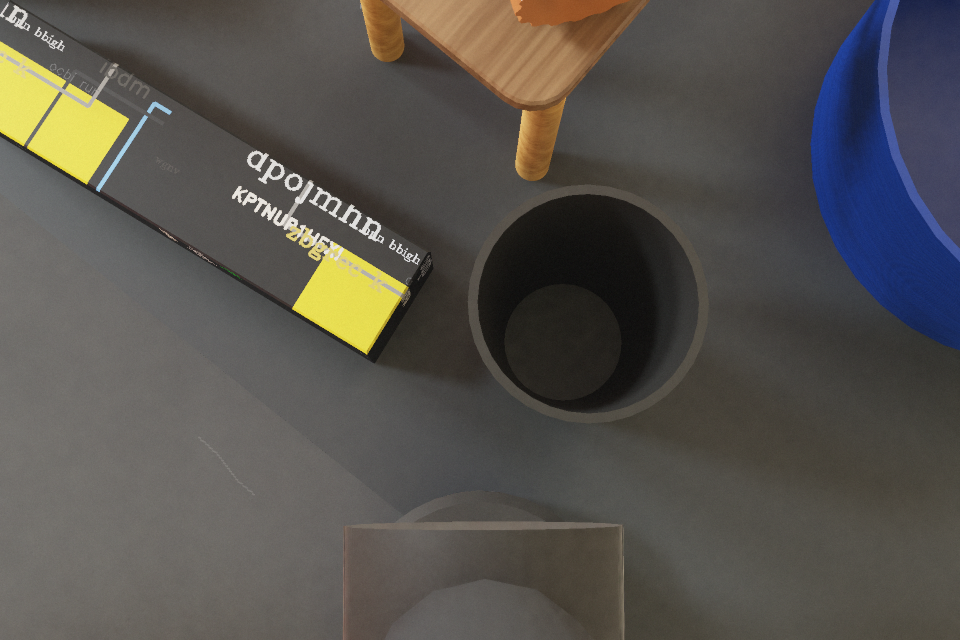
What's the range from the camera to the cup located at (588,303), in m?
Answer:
0.510 m
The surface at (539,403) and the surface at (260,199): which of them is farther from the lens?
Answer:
the surface at (260,199)
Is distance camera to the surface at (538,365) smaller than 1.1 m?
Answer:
yes
